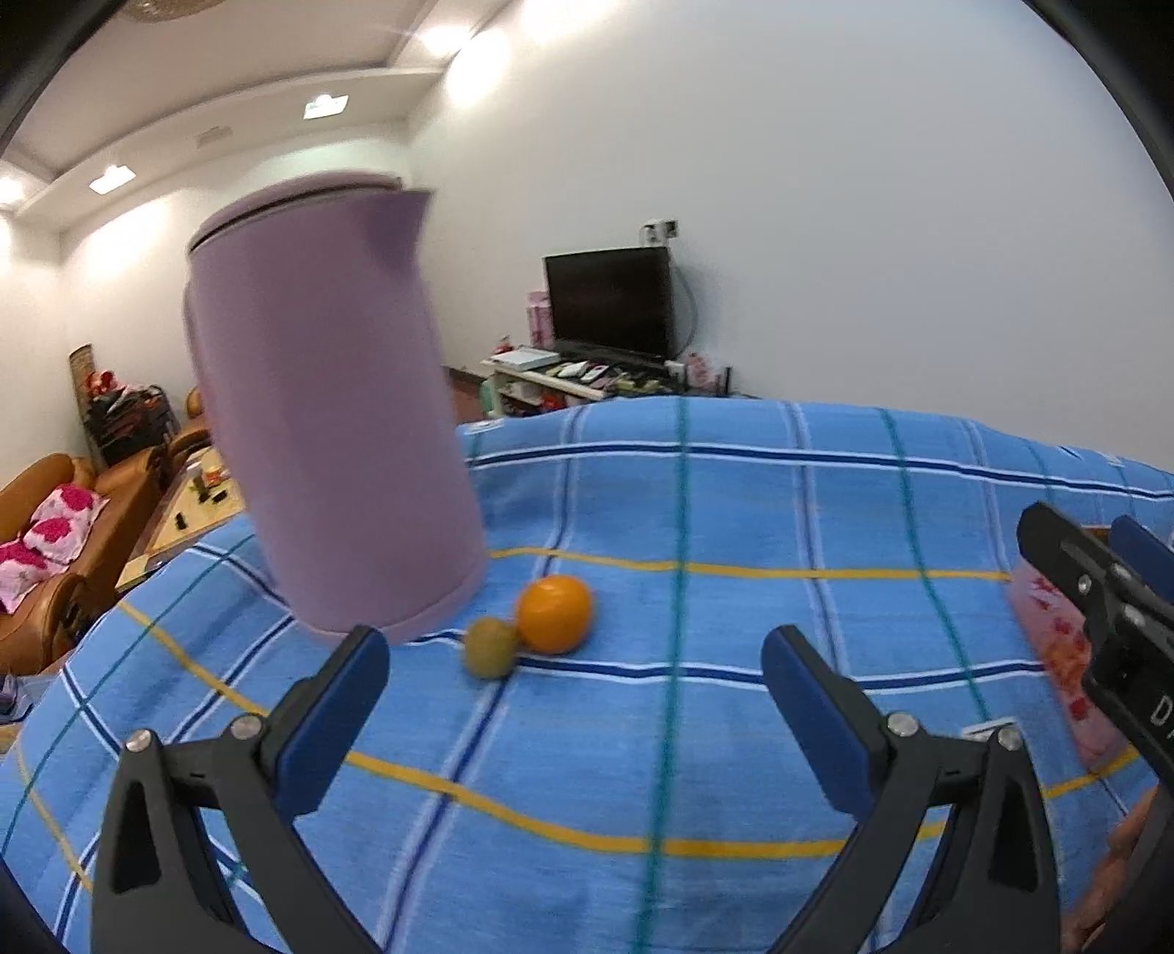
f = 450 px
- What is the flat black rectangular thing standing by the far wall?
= A television or monitor
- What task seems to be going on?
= A gripper with open jaws seems to be approaching items on a cloth-covered surface, perhaps to pick one up.
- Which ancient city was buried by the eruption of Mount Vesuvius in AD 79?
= Pompeii
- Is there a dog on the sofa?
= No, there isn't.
